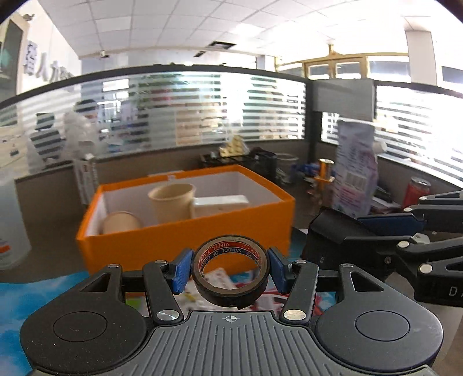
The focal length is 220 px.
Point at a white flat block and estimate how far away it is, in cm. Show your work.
Position in the image: (221, 204)
Endpoints: (193, 207), (248, 203)
Apparent span = sqrt((248 - 193)^2 + (207 - 203)^2) = 55 px
True span ≈ 8.1 cm
Distance from the camera = focal length * true span / apparent span = 220 * 8.1 / 55 = 32.4 cm
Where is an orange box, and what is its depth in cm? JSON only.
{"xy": [185, 234], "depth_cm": 23.8}
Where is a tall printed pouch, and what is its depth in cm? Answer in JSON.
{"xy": [357, 170], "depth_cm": 33.4}
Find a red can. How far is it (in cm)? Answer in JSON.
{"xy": [415, 191], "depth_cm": 34.6}
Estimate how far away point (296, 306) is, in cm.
6.5
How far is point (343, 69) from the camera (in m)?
3.381
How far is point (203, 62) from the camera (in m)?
4.461
